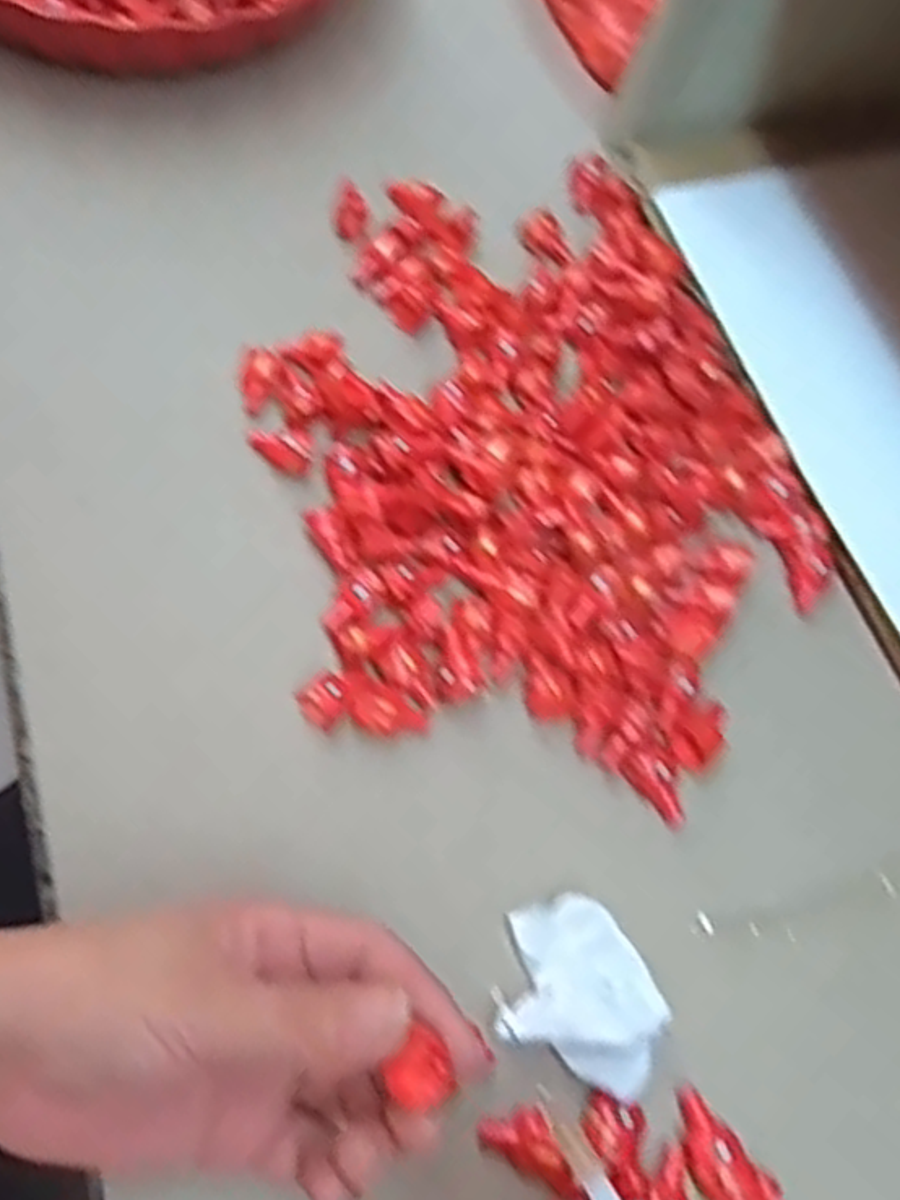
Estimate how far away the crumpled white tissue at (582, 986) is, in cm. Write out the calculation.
Endpoints: (586, 896), (586, 1086)
Physical size ≈ 5.8 cm
Size in the image = 1086 - 896 = 190 px
Focal length ≈ 1070 px
Distance = focal length * physical size / size in the image = 1070 * 5.8 / 190 = 32.7 cm
